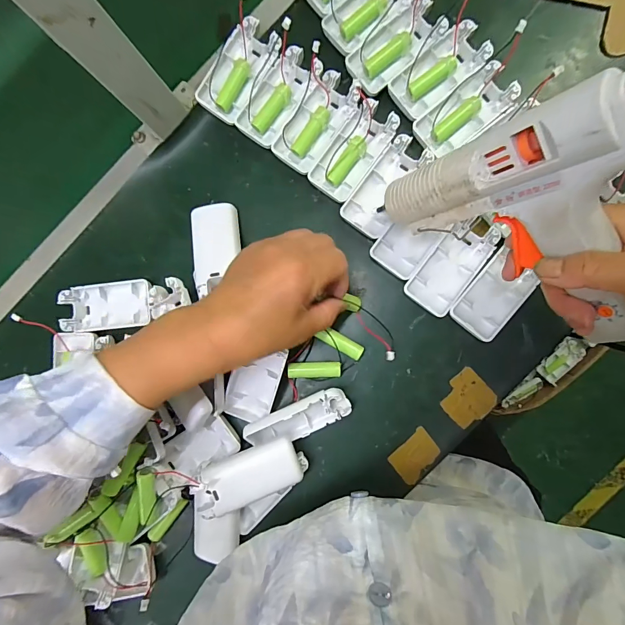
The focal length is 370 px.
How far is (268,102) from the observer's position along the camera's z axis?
14.14 inches

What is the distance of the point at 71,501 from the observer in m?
0.248

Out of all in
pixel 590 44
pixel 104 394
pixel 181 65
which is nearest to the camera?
pixel 104 394

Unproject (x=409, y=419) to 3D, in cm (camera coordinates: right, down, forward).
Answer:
(9.2, 10.1, 34.1)

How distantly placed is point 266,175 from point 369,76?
133 mm

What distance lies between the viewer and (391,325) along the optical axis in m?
0.346

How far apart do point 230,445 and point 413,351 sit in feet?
0.653

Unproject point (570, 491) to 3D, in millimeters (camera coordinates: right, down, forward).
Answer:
(713, 495, 972)

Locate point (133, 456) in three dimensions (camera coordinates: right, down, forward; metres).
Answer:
(-0.153, 0.125, 0.320)

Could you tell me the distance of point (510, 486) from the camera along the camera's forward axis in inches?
15.50

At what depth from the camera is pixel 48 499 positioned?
0.755 feet

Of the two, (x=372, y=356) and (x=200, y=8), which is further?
(x=200, y=8)

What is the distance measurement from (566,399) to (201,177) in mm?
1081

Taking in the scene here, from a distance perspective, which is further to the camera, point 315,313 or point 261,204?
point 261,204

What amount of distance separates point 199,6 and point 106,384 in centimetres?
42.4

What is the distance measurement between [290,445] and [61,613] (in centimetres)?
18.2

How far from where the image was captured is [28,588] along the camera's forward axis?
0.648 ft

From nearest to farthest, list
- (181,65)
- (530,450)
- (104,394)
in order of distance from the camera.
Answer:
(104,394) < (181,65) < (530,450)

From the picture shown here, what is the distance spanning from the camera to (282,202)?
0.369 metres

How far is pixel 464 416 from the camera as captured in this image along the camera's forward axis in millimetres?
331

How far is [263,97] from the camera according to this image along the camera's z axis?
361 millimetres

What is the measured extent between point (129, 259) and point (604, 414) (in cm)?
118.6

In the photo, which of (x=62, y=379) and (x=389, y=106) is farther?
(x=389, y=106)
